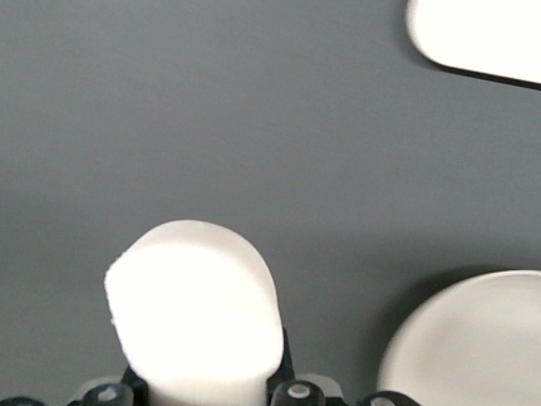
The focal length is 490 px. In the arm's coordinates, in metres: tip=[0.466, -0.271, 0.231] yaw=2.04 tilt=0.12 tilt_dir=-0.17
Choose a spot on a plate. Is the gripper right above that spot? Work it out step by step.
Plate: at (514, 370)
Going straight down, the gripper lands at: (216, 376)
Error right in the image ≈ 0.214 m
Error up in the image ≈ -0.131 m
Image right, in the arm's axes = (cos(yaw), sin(yaw)) = (cos(2.04), sin(2.04)) = (-0.452, 0.892)
Image up, in the arm's axes = (-sin(yaw), cos(yaw)) = (-0.892, -0.452)
Move = error right · image right + error up · image up = 0.214 · (-0.452, 0.892) + (-0.131) · (-0.892, -0.452) = (0.020, 0.250) m
Goal = tip + move = (0.466, -0.271) + (0.020, 0.250) = (0.486, -0.021) m
Distance to move = √(0.020² + 0.250²) = 0.251 m
Lined up (within 0.02 m)? 0.251 ≥ 0.02, so no
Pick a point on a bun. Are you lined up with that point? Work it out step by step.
Bun: at (197, 331)
Going straight down, the gripper lands at: (216, 376)
Error right in the image ≈ 0.001 m
Error up in the image ≈ 0.035 m
Image right, in the arm's axes = (cos(yaw), sin(yaw)) = (cos(2.04), sin(2.04)) = (-0.452, 0.892)
Image up, in the arm's axes = (-sin(yaw), cos(yaw)) = (-0.892, -0.452)
Move = error right · image right + error up · image up = 0.001 · (-0.452, 0.892) + 0.035 · (-0.892, -0.452) = (-0.032, -0.015) m
Goal = tip + move = (0.466, -0.271) + (-0.032, -0.015) = (0.434, -0.286) m
Distance to move = √((-0.032)² + (-0.015)²) = 0.035 m
Lined up (within 0.02 m)? 0.035 ≥ 0.02, so no
